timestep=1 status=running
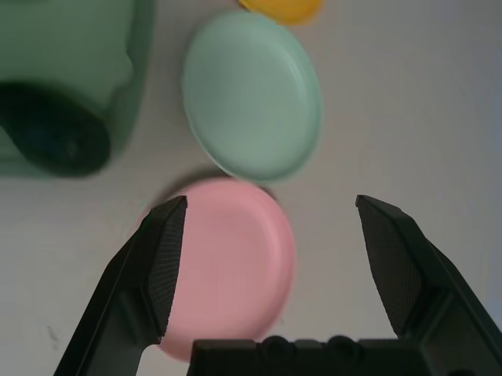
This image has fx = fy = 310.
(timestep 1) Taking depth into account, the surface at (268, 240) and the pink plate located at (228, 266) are 6 centimetres apart.
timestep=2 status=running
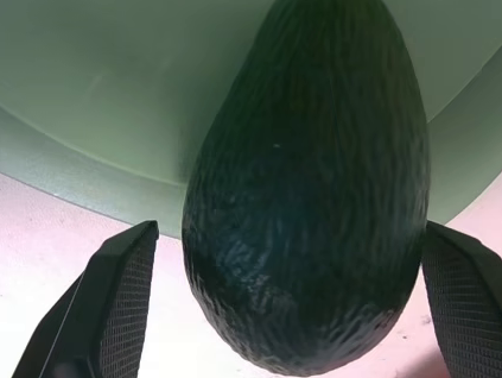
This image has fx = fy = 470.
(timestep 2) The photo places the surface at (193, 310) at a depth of 16 centimetres.
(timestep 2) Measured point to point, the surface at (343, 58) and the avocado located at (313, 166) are 2 centimetres apart.
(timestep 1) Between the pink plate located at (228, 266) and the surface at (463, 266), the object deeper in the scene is the surface at (463, 266).
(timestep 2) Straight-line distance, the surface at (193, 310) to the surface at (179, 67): 8 centimetres.
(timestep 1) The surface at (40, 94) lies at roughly 25 centimetres from the camera.
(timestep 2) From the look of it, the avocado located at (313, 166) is 9 centimetres from the camera.
